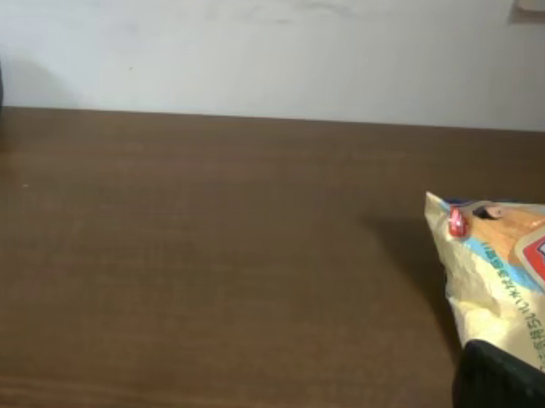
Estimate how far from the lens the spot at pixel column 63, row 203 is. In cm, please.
Roughly 42.7cm.
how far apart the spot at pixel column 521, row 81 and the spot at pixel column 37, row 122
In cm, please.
I get 56.0cm.
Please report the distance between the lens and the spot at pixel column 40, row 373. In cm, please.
Roughly 28.3cm from the viewpoint.
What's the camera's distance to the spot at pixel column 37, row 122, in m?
Close to 0.554m.
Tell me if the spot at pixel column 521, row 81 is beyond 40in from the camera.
No.
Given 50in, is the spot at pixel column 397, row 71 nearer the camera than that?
Yes.
